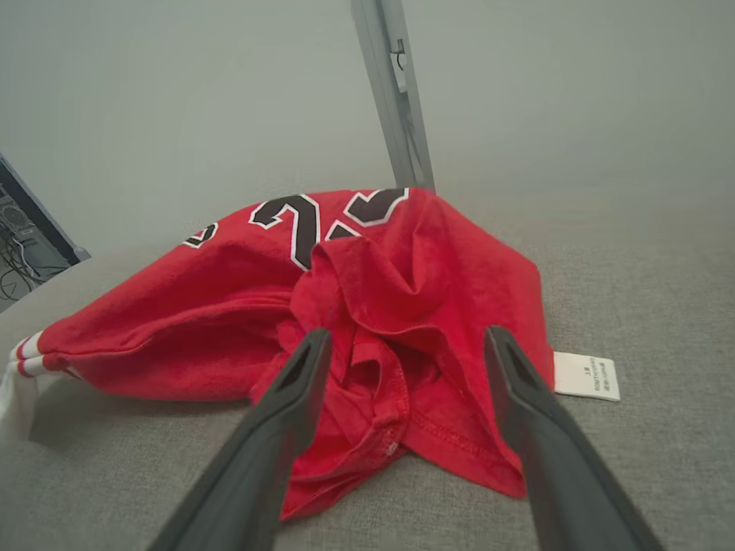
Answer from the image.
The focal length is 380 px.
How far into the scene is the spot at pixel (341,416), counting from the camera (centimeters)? 16.9
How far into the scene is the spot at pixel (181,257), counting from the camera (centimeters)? 23.0
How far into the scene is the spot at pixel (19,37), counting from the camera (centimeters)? 77.6
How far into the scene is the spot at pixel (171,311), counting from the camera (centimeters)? 22.9
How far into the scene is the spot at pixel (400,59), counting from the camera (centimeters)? 61.4
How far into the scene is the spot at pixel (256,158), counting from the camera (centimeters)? 79.0
